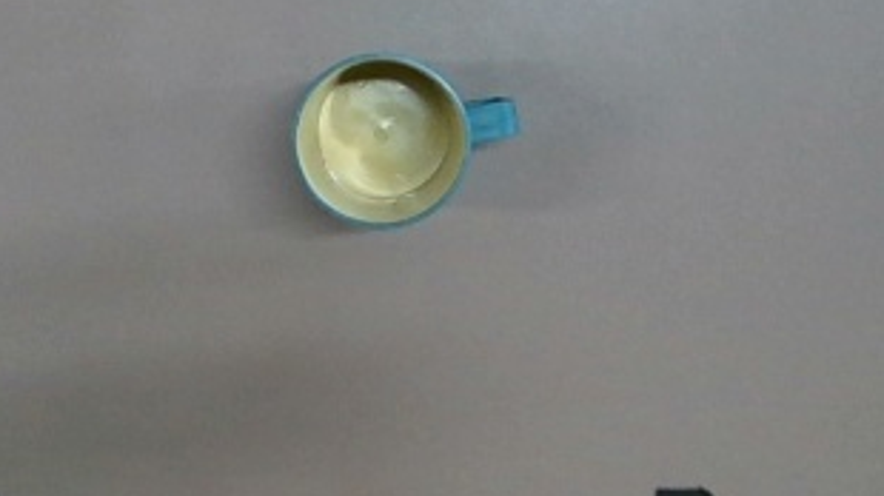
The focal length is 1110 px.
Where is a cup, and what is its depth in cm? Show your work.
Pixel: (389, 141)
Endpoints: (317, 203), (442, 78)
Size in pixels = √((442 - 317)² + (203 - 78)²) = 177 px
Physical size ≈ 9.0 cm
Distance from the camera = focal length × physical size / size in pixels = 1110 × 9.0 / 177 = 56.4 cm
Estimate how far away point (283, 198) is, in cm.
60.8
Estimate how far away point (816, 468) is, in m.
0.611
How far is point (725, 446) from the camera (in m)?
0.611
